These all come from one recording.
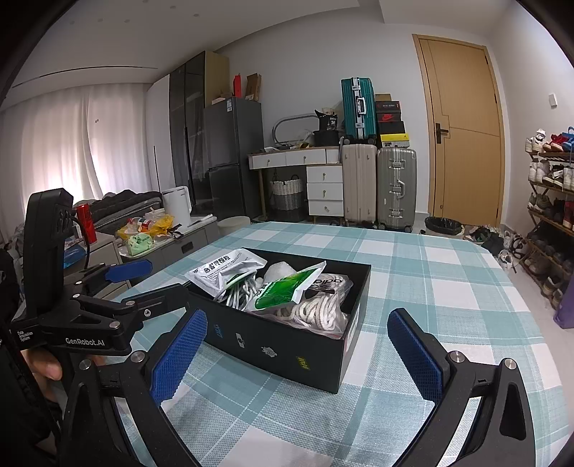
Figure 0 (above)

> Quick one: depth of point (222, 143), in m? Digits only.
2.16
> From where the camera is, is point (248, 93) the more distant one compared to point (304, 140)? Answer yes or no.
Yes
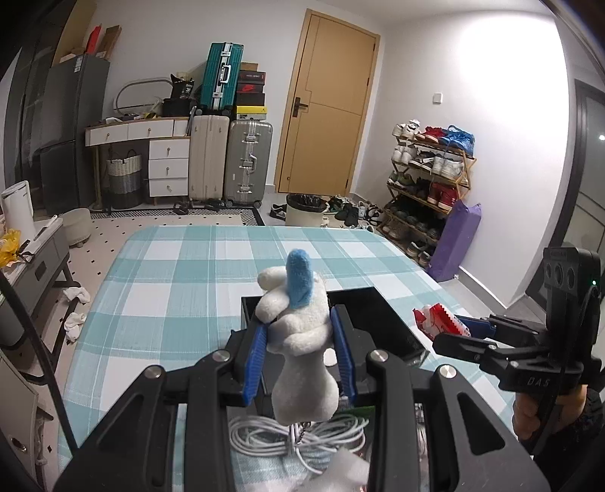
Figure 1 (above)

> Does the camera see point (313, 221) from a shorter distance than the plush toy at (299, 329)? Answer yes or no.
No
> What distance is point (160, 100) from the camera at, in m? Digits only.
1.27
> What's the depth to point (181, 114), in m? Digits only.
1.40
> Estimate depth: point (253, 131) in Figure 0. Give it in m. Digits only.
2.26
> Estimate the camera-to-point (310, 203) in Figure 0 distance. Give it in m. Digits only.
2.07
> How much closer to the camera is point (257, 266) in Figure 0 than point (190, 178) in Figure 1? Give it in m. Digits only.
1.41
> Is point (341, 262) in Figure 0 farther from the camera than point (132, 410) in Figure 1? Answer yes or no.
Yes
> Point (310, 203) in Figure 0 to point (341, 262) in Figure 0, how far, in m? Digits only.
1.88
